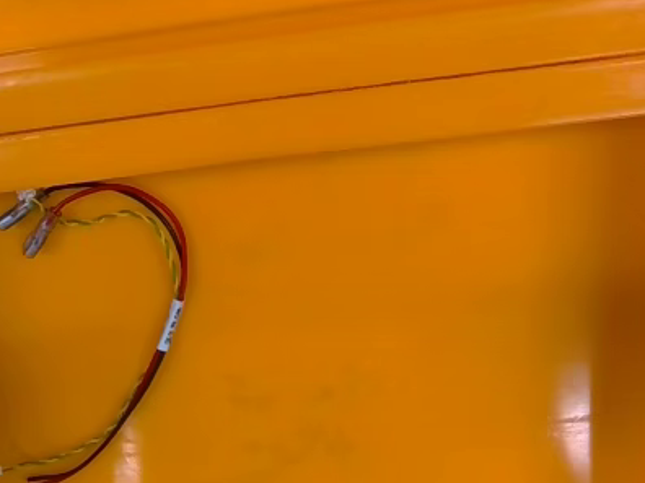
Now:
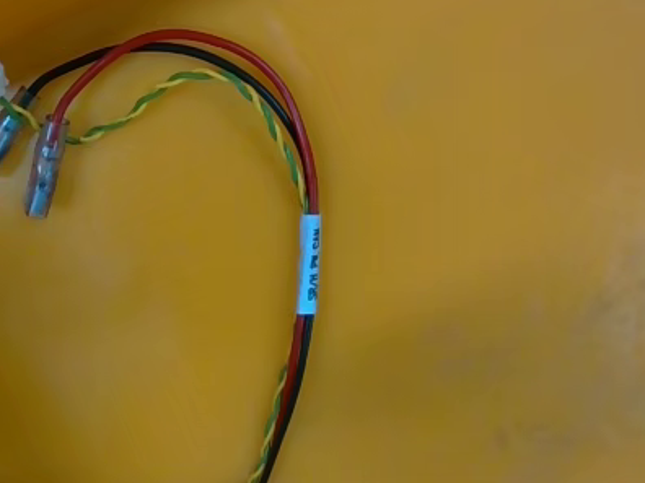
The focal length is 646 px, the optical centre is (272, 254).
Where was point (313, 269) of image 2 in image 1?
[172, 328]
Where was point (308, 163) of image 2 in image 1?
[184, 274]
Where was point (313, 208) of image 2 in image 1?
[180, 298]
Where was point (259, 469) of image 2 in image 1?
[113, 426]
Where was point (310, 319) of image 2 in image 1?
[163, 354]
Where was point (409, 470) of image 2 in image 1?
[198, 451]
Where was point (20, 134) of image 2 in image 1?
[32, 212]
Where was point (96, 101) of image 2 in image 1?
[79, 208]
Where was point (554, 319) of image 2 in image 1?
[297, 393]
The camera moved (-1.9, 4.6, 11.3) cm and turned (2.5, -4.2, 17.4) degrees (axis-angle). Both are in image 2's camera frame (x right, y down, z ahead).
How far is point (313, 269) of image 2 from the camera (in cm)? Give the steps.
In image 1: (172, 328)
Lens distortion: small
Without the rotation = (172, 328) rotated by (-2.5, 4.2, -17.4) degrees = (250, 375)
Disparity in y = 375 - 269 = 106 px
Pixels from centre = 375 - 254 = 121 px
Depth = (focal length * move down - pixels from centre * move ahead) / disparity = (646 * 4.6 - 121 * 11.3) / 106 = (2971.6 - 1367.3) / 106 = 1604.3 / 106 = 15.1 cm
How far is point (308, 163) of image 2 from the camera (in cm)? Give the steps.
In image 1: (184, 274)
Lens distortion: small
Without the rotation = (184, 274) rotated by (-2.5, 4.2, -17.4) degrees = (245, 320)
Disparity in y = 320 - 163 = 157 px
Pixels from centre = 320 - 254 = 66 px
Depth = (focal length * move down - pixels from centre * move ahead) / disparity = (646 * 4.6 - 66 * 11.3) / 157 = (2971.6 - 745.8) / 157 = 2225.8 / 157 = 14.2 cm
